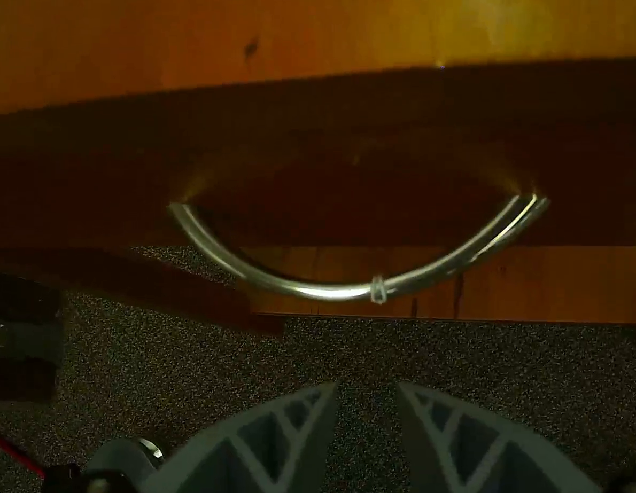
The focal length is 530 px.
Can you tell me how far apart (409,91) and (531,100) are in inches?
0.80

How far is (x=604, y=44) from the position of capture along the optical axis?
0.228ft

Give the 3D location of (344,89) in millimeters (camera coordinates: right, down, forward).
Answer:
(4, -26, 85)

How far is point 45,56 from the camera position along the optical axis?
104mm

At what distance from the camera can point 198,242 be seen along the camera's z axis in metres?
0.16

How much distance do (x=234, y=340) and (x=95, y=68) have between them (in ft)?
2.19

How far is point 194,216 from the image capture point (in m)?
0.16

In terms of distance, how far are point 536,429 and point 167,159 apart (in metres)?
0.60

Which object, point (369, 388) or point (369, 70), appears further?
point (369, 388)

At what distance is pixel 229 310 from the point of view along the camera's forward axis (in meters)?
0.59

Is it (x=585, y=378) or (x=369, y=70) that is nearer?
(x=369, y=70)

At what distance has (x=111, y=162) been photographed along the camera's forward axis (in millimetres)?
132

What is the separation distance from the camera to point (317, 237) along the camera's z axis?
0.621ft

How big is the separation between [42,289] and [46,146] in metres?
0.79

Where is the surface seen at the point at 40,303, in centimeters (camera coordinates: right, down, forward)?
(-43.2, 8.8, 80.4)

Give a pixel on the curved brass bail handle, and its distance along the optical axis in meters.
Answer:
[338,291], 0.140 meters

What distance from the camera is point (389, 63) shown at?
79 mm

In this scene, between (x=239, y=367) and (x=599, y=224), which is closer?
(x=599, y=224)
